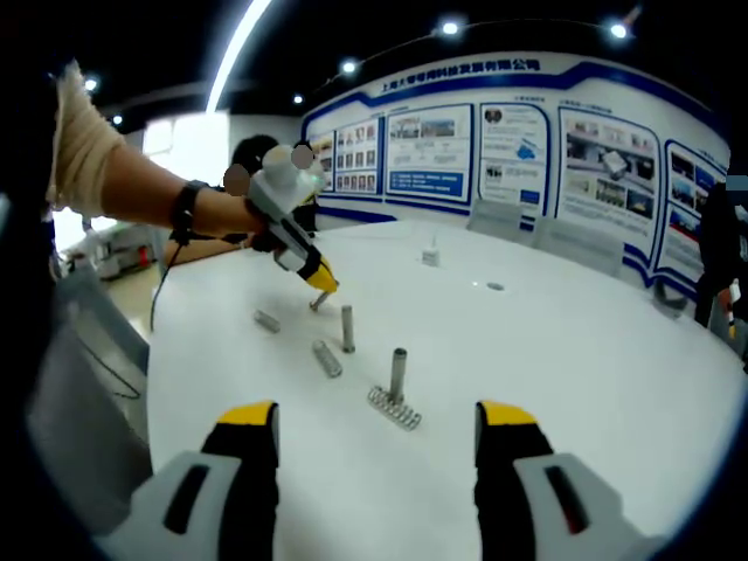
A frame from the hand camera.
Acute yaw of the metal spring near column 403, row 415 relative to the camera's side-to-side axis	49 deg
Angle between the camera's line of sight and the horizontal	22 deg
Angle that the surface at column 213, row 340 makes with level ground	0 deg
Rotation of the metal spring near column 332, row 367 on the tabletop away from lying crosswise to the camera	55 deg
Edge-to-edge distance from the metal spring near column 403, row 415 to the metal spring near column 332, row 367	42 mm
